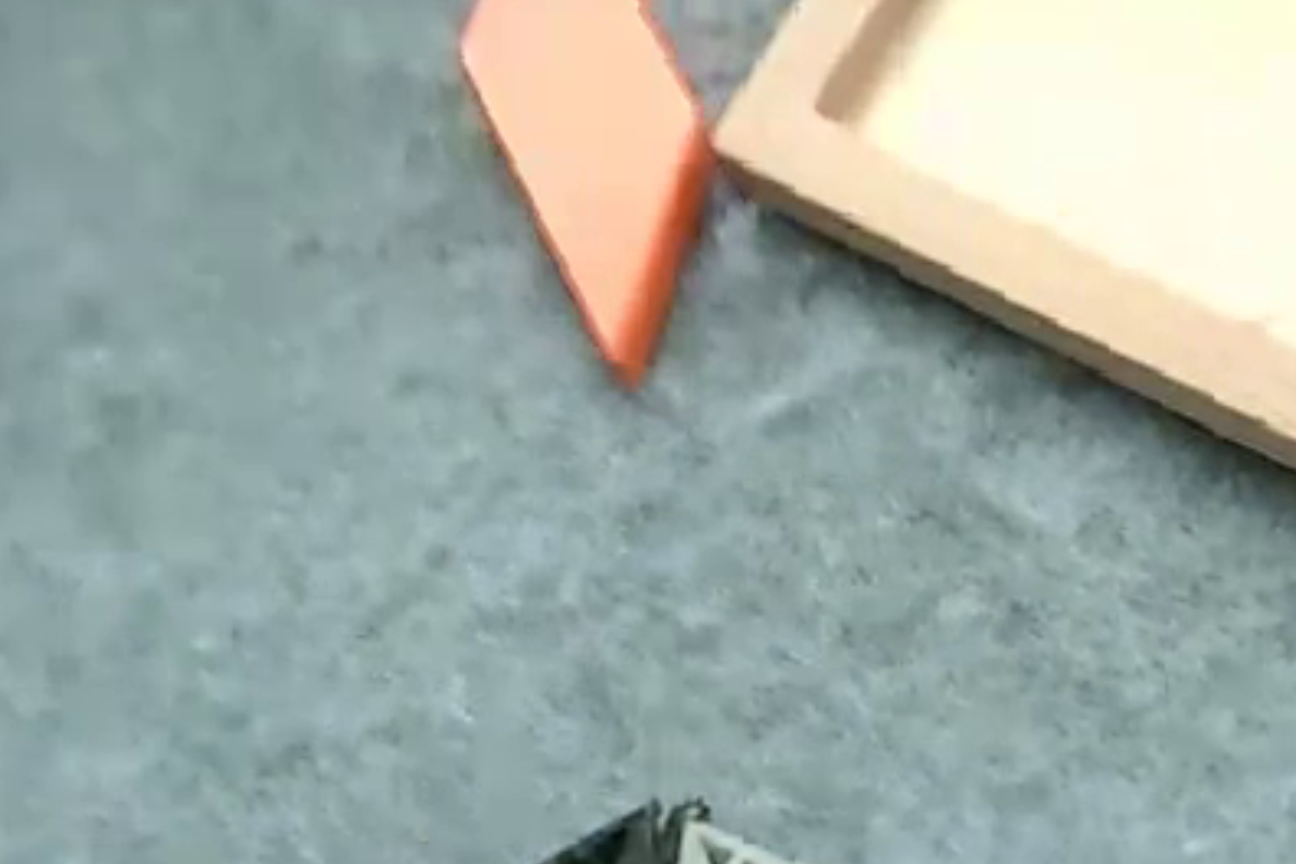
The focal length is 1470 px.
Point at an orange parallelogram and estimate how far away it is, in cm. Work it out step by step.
Position in the image: (590, 103)
Endpoints: (501, 157), (679, 72)
Apparent size = sqrt((679 - 501)**2 + (157 - 72)**2) = 197 px
Real size ~ 2.5 cm
Distance = focal length * real size / apparent size = 1470 * 2.5 / 197 = 18.7 cm
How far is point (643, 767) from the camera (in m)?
0.180
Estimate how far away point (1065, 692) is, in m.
0.169
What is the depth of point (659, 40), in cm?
18.9
